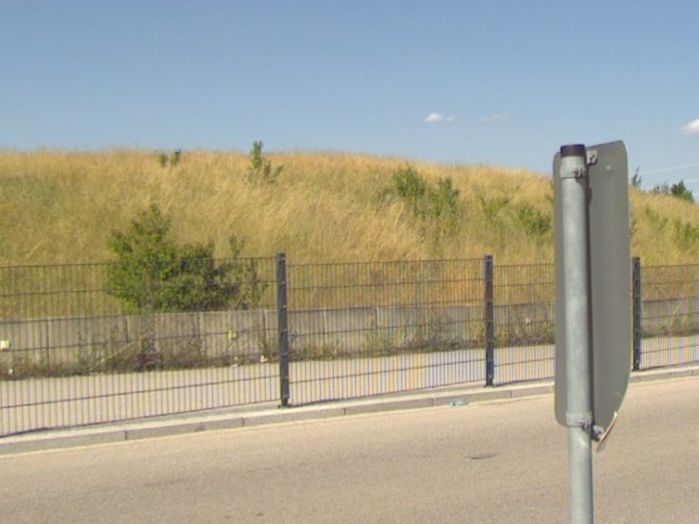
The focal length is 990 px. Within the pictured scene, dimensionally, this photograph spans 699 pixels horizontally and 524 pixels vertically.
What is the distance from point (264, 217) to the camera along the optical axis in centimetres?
2084

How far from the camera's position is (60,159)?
25.5 m

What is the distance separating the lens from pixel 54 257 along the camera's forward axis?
699 inches

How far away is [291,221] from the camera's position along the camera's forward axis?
897 inches

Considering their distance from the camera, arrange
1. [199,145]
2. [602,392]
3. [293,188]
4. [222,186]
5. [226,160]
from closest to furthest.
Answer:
[602,392] < [222,186] < [293,188] < [226,160] < [199,145]

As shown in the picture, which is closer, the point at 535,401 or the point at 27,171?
the point at 535,401

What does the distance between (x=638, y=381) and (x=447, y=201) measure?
1663 centimetres

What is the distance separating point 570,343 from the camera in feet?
56.2

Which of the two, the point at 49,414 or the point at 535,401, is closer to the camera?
the point at 49,414

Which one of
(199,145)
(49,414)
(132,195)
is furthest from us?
(199,145)

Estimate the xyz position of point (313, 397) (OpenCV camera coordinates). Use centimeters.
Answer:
(-35, 130, 984)

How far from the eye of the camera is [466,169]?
35.7m

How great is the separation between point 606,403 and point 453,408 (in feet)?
5.32

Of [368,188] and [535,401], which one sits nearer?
[535,401]

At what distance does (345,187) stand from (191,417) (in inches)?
798

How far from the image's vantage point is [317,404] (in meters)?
8.71

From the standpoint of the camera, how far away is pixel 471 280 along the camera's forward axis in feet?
73.0

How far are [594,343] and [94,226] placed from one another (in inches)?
414

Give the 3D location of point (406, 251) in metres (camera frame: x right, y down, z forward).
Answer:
(1.28, -0.24, 22.19)

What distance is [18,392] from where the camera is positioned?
35.2 ft

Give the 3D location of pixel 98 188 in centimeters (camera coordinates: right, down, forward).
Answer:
(-561, -158, 2239)

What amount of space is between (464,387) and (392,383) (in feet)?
4.27

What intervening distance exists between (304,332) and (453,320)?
298 centimetres
